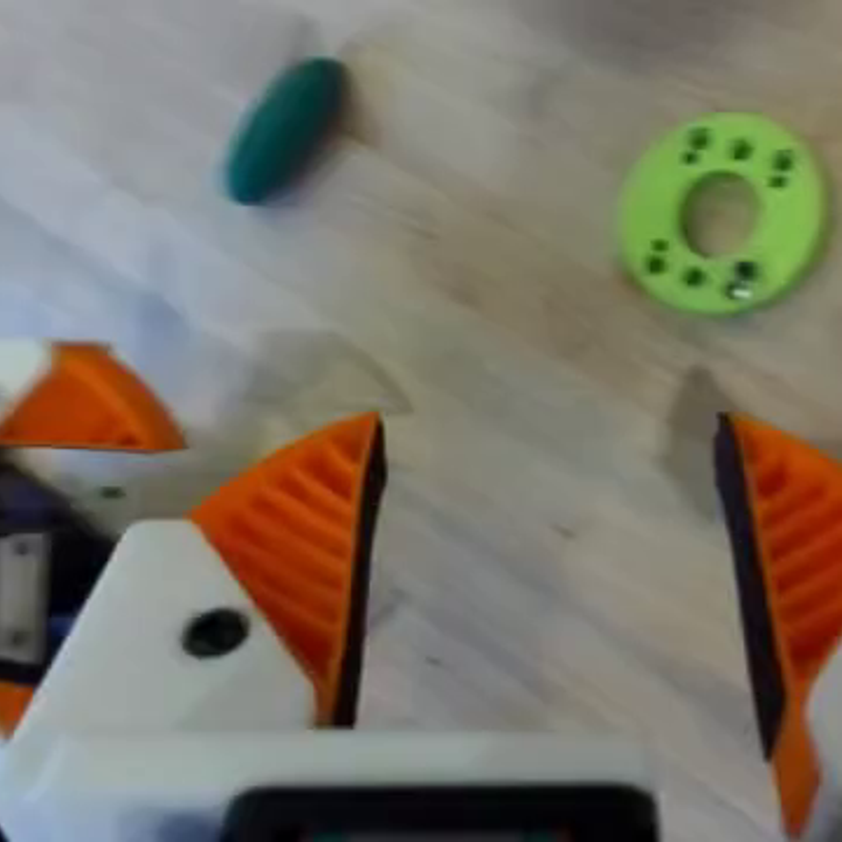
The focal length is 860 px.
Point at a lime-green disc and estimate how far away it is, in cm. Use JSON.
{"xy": [728, 143], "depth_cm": 36.9}
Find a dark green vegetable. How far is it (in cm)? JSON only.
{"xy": [291, 118], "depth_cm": 44.1}
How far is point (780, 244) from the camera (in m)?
0.365
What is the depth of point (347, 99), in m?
0.458
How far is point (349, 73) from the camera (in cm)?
45.6
